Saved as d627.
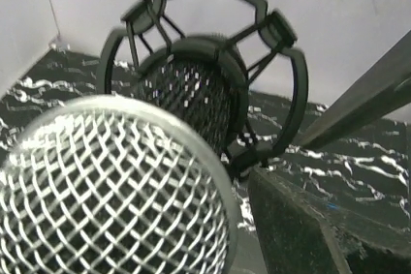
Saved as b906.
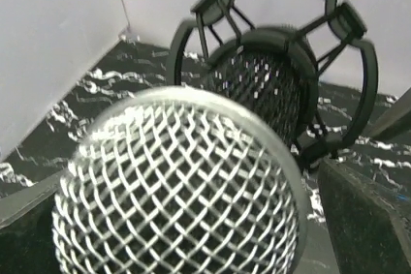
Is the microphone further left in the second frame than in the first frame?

No

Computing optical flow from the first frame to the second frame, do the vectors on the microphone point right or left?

Right

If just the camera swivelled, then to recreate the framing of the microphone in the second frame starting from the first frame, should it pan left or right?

Left

